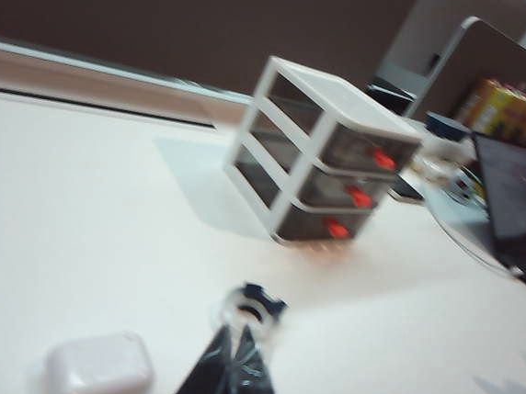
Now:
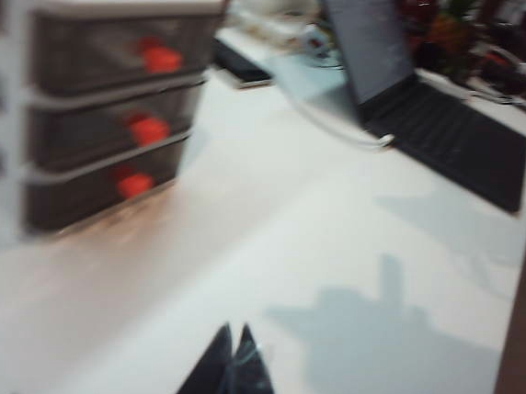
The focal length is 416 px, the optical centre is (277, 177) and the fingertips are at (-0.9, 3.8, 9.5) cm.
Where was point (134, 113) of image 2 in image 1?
[355, 188]
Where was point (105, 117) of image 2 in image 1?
[343, 184]
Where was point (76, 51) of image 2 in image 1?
[346, 147]
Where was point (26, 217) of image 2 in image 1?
[280, 226]
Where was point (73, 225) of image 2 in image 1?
[297, 241]
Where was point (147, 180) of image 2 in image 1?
[345, 232]
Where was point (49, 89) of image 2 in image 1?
[326, 161]
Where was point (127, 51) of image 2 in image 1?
[368, 153]
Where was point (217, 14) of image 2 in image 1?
[416, 145]
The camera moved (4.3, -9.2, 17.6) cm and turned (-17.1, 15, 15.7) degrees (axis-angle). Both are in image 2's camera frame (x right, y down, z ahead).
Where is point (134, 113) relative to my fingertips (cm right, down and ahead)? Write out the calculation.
In image 1: (355, 188)
Lens distortion: small
Corrected for the turn = (355, 188) rotated by (17.1, -15, -15.7) degrees = (229, 55)
Disparity in x = 229 - 134 = 95 px
Pixels from centre = 229 - 277 = -48 px
Depth = (focal length * move right - pixels from centre * move ahead) / disparity = (416 * 4.3 - (-48) * 17.6) / 95 = (1788.8 - (-844.8)) / 95 = 2633.6 / 95 = 27.7 cm
Right of the camera = (x - centre x) * depth / focal length = (134 - 277) * 27.7 / 416 = -9.5 cm
Down from the camera = (y - centre y) * depth / focal length = (113 - 177) * 27.7 / 416 = -4.3 cm
From the fingertips = (right, down, depth) - fingertips = (-9.5, -4.3, 27.7) - (-0.9, 3.8, 9.5) = (-8.6, -8.1, 18.2) cm
Is that point where the fingertips would close? no
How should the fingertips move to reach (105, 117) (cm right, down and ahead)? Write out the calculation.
In image 1: (343, 184)
Lens distortion: small
Corrected for the turn = (343, 184) rotated by (17.1, -15, -15.7) degrees = (216, 54)
Disparity in x = 216 - 105 = 111 px
Pixels from centre = 216 - 277 = -61 px
Depth = (focal length * move right - pixels from centre * move ahead) / disparity = (416 * 4.3 - (-61) * 17.6) / 111 = (1788.8 - (-1073.6)) / 111 = 2862.4 / 111 = 25.8 cm
Right of the camera = (x - centre x) * depth / focal length = (105 - 277) * 25.8 / 416 = -10.7 cm
Down from the camera = (y - centre y) * depth / focal length = (117 - 177) * 25.8 / 416 = -3.7 cm
From the fingertips = (right, down, depth) - fingertips = (-10.7, -3.7, 25.8) - (-0.9, 3.8, 9.5) = (-9.8, -7.5, 16.3) cm
Is that point where the fingertips would close? no
